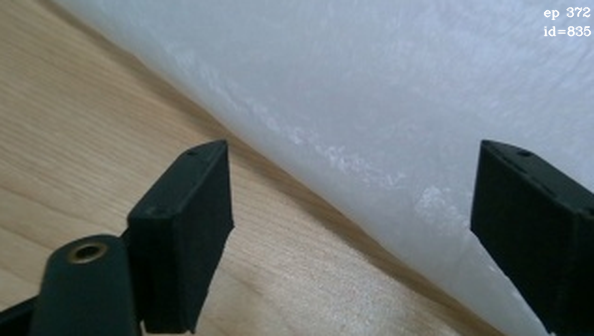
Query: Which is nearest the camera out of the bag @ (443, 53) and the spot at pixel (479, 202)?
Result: the spot at pixel (479, 202)
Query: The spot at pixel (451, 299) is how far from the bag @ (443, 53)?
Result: 10.7 cm
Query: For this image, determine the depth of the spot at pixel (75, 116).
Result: 16.2 cm
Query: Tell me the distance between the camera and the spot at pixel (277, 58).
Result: 17.7 cm
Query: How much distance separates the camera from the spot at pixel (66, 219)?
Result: 13.9 cm
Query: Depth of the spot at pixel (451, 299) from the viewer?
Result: 12.3 cm
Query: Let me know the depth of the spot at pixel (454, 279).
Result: 12.3 cm
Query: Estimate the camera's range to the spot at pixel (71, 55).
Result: 18.0 cm
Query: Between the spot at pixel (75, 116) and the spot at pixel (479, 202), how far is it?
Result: 14.9 cm
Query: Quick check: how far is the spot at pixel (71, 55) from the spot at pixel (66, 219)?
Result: 8.1 cm
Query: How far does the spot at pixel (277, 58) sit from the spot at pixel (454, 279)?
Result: 11.3 cm
